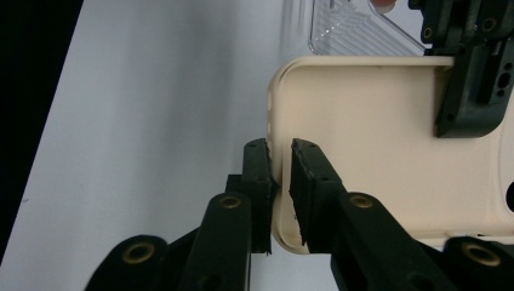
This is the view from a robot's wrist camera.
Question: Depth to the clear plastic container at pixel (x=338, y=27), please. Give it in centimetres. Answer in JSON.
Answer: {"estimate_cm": 29.5}

